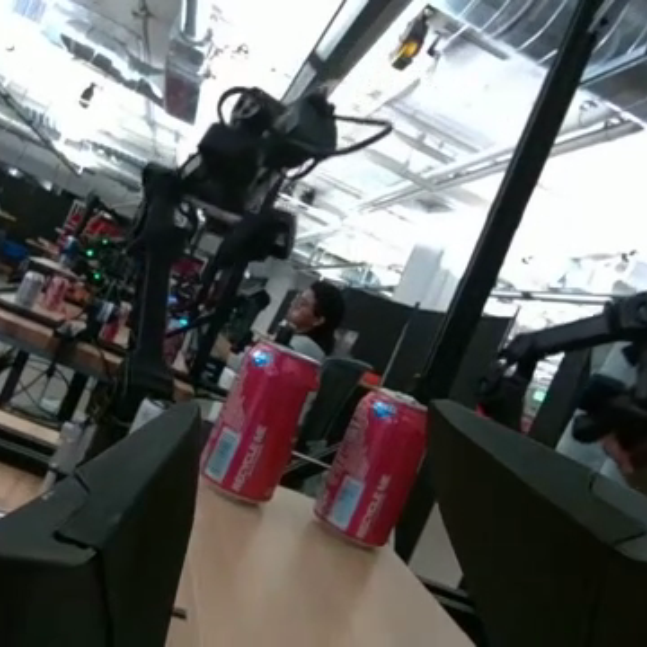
**Question:** Using the camera on the wrist, should the hand be nudged up or down to point right at the red can @ (x=252, y=439)?
**Answer:** down

**Question:** How far forward of the tool tip is the red can @ (x=252, y=439), along the tool axis (millimeters)? Roughly is fine. Just the number.
**Answer:** 294

**Question:** how much left or right till im lined up with the red can @ (x=252, y=439)
Use millimeters. Roughly is fine.
**Answer:** left 22

